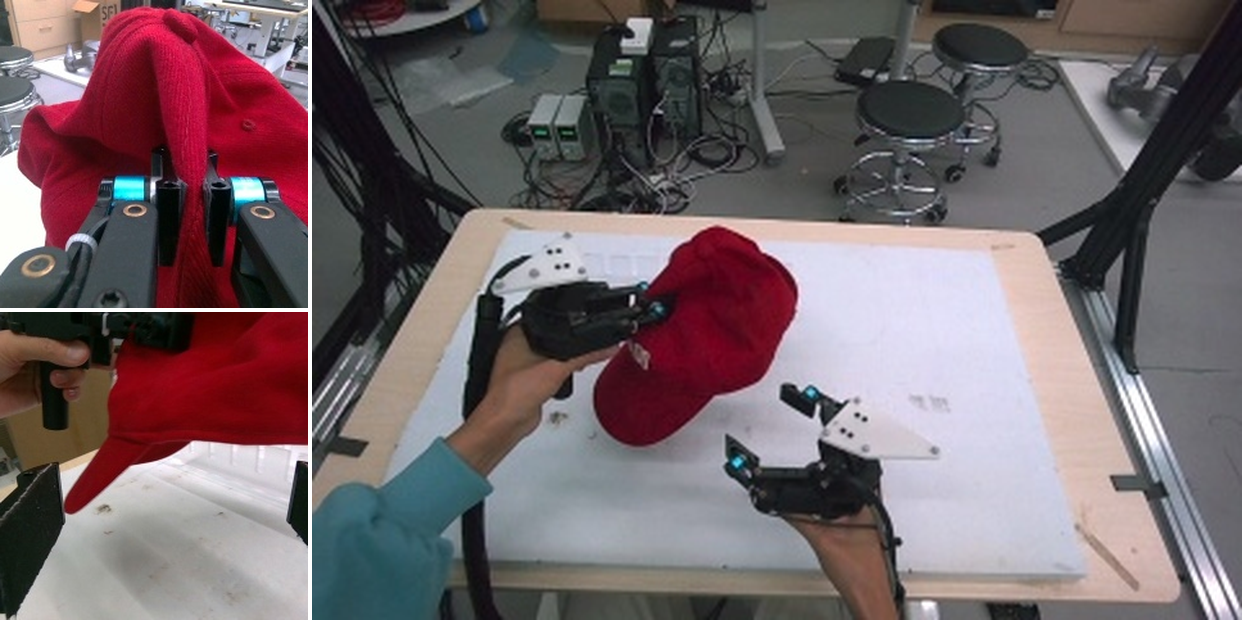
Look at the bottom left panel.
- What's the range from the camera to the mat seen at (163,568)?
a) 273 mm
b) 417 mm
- a
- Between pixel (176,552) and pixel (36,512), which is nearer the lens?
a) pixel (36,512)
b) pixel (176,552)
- a
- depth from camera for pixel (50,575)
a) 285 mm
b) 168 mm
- a
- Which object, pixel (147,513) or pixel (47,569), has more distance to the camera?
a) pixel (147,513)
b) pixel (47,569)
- a
